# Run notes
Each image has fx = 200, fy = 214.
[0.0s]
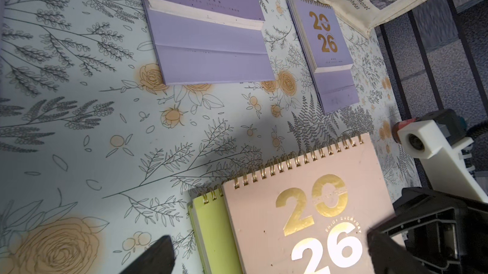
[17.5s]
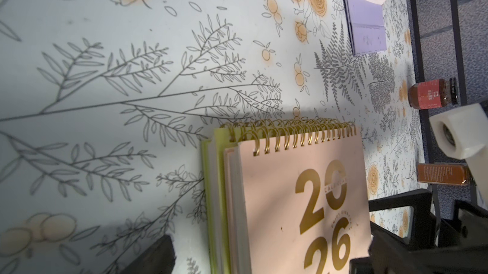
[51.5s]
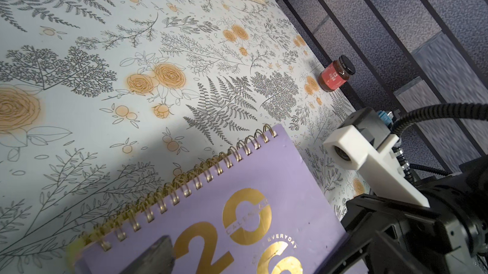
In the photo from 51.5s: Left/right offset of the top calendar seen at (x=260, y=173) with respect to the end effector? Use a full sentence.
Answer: Taken left-right from the claw, the top calendar seen at (x=260, y=173) is located 0.8 centimetres left.
